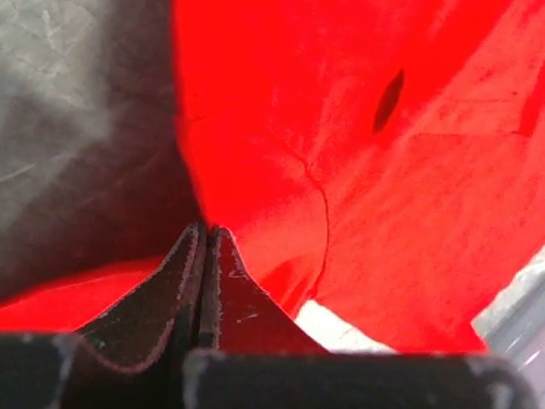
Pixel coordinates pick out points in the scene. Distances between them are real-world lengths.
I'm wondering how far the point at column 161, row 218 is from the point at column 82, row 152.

approx. 5.3 centimetres

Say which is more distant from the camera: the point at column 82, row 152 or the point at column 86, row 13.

the point at column 82, row 152

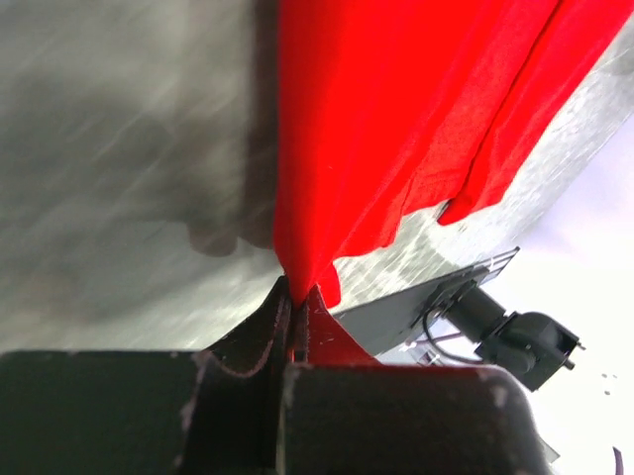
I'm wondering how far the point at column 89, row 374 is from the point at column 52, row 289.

approx. 9.2 centimetres

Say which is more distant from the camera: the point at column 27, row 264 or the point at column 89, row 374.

the point at column 27, row 264

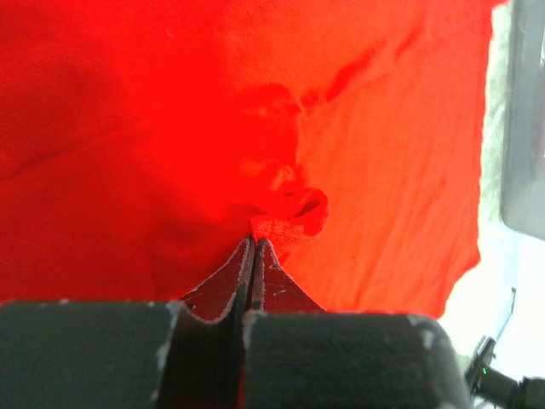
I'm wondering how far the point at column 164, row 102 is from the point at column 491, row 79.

approx. 43.1 centimetres

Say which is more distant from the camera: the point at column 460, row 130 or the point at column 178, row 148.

the point at column 460, row 130

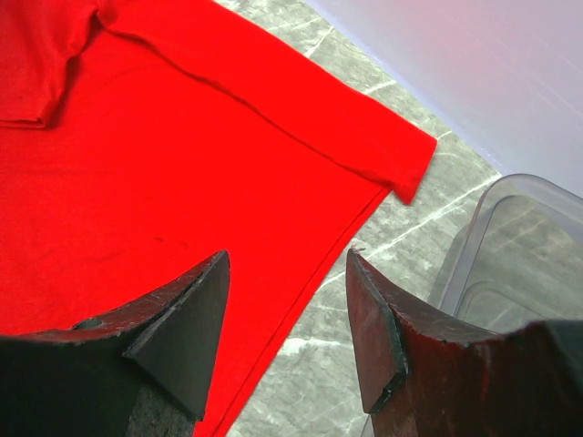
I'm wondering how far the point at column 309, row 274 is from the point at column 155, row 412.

approx. 25.2 centimetres

